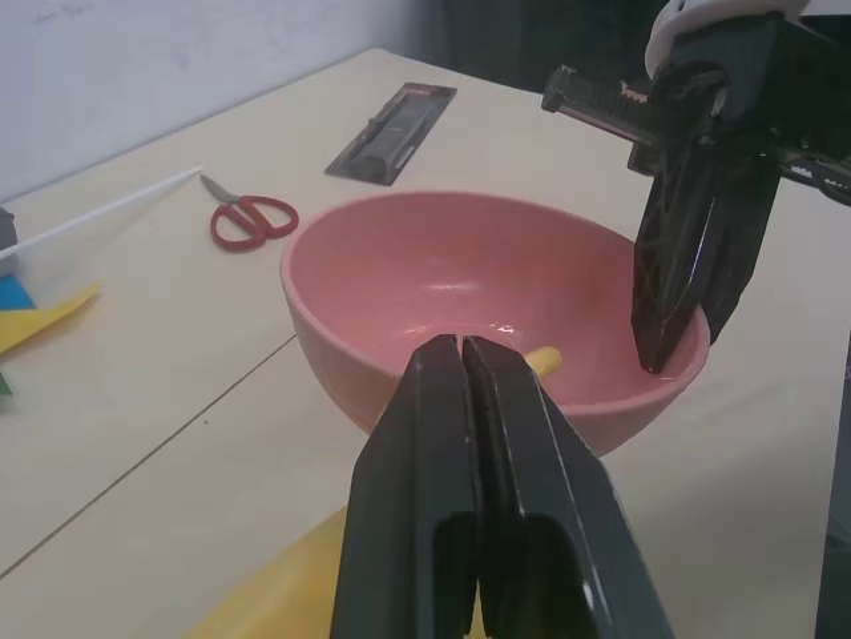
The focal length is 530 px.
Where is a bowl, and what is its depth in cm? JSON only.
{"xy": [466, 273], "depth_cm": 22.2}
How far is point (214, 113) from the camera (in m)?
0.681
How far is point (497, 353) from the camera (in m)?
0.082
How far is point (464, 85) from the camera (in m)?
0.753
